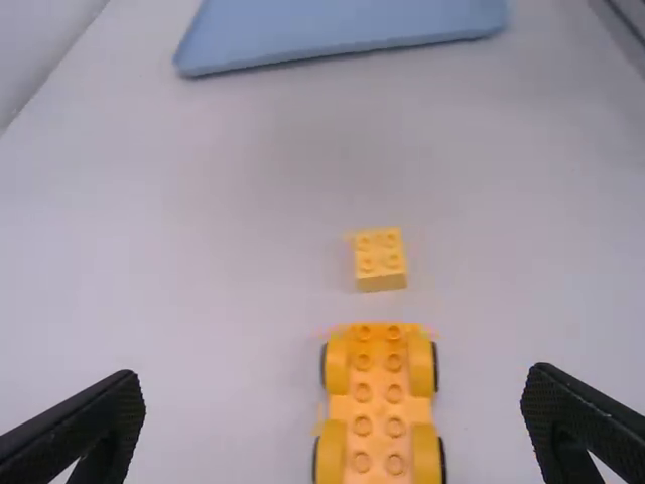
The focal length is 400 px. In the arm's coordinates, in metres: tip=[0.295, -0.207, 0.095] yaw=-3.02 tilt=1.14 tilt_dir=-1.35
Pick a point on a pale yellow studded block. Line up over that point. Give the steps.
Pale yellow studded block: at (379, 256)
Spot straight below the gripper: (385, 466)
Offset right in the picture ≈ 0.007 m
Offset up in the picture ≈ 0.120 m
Picture right, in the arm's axes = (cos(yaw), sin(yaw)) = (cos(-3.02), sin(-3.02)) = (-0.993, -0.121)
Picture up, in the arm's axes = (-sin(yaw), cos(yaw)) = (0.121, -0.993)
Move = offset right × picture right + offset up × picture up = 0.007 × (-0.993, -0.121) + 0.120 × (0.121, -0.993) = (0.008, -0.120) m
New position = tip + move = (0.295, -0.207) + (0.008, -0.120) = (0.303, -0.327) m
Distance to move = √(0.008² + (-0.120)²) = 0.120 m
Lined up already (within 0.02 m)? 0.120 ≥ 0.02, so no
